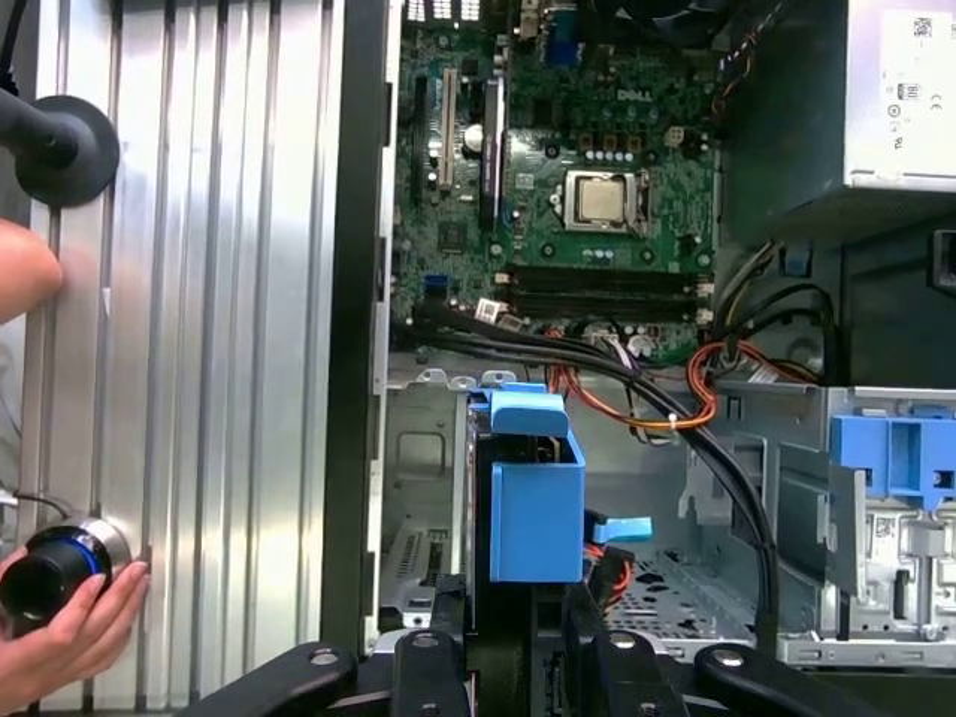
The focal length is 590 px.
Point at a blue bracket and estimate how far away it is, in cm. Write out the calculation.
Position in the image: (907, 451)
Opposite edges: (893, 417), (893, 496)
Apparent span = 496 - 417 = 79 px
Physical span ≈ 3.9 cm
Distance = focal length · physical span / apparent span = 590 · 3.9 / 79 = 29.1 cm
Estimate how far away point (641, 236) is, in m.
0.439
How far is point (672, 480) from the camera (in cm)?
45.8
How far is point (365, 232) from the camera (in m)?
0.279
